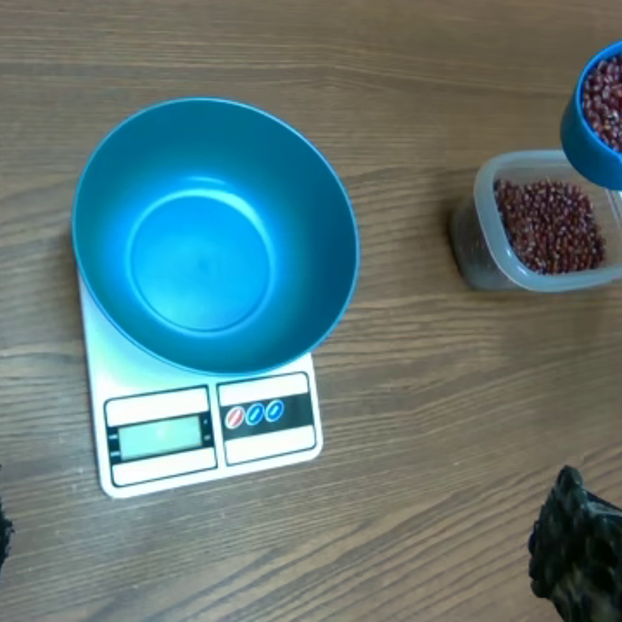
Along the image's vertical axis, the scale at <194, 429> is displaced from the bowl at <216, 244> in this direction: down.
Relative to the gripper, the scale at <194, 429> is on the left.
To be horizontally centred in the photo, the bowl at <216, 244> would need to move right.
